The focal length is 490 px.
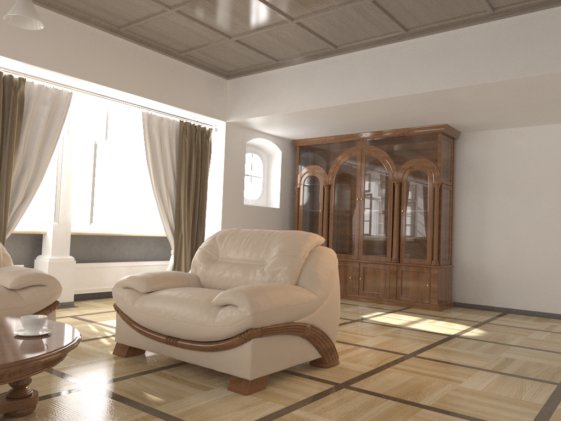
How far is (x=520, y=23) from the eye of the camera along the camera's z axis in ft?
13.9

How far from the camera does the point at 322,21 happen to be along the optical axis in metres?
4.63

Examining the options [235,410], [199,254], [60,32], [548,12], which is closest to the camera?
[235,410]

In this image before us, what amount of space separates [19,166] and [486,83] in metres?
4.34

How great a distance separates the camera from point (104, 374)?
113 inches

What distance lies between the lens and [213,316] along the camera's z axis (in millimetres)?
2758

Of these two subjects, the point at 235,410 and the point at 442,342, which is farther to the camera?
the point at 442,342

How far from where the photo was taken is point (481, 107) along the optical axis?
5208 millimetres

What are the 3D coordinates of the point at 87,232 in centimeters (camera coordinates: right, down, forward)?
(-225, 25, 565)

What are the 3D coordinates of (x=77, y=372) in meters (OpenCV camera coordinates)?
(-1.21, 0.97, 2.90)

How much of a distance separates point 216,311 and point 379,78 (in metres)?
3.28

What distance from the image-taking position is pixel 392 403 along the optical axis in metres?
2.57

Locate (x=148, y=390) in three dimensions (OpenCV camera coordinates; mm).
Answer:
(-712, 972, 2624)

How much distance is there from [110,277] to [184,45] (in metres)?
2.87

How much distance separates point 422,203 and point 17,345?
5147 mm

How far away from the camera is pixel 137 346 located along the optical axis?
3.21 metres

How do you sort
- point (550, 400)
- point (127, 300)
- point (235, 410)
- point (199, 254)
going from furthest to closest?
point (199, 254) > point (127, 300) > point (550, 400) > point (235, 410)

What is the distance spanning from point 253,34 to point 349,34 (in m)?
0.97

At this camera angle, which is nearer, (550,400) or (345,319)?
(550,400)

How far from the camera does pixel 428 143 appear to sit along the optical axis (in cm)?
616

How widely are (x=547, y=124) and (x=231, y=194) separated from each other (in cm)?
398

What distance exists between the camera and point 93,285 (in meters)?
5.72

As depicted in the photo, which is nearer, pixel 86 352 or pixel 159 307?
pixel 159 307
